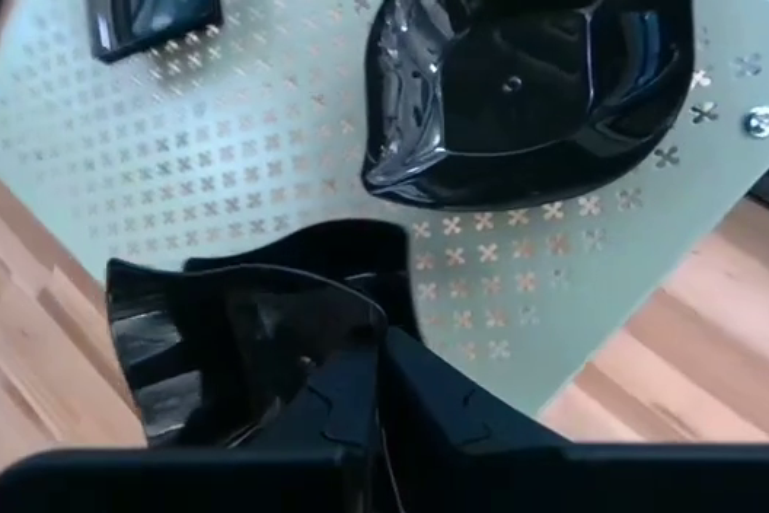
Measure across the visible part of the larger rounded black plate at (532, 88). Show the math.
Actual size ≈ 9.1 cm
Edges: (367, 105), (682, 105)
Size in the image = 682 - 367 = 315 px
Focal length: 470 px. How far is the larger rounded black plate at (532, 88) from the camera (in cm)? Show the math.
Distance = focal length · actual size / size in the image = 470 · 9.1 / 315 = 13.6 cm
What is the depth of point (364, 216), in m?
0.186
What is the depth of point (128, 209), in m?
0.228
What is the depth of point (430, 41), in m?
0.151
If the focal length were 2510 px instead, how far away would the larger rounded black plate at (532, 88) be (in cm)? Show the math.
Distance = focal length · actual size / size in the image = 2510 · 9.1 / 315 = 72.5 cm
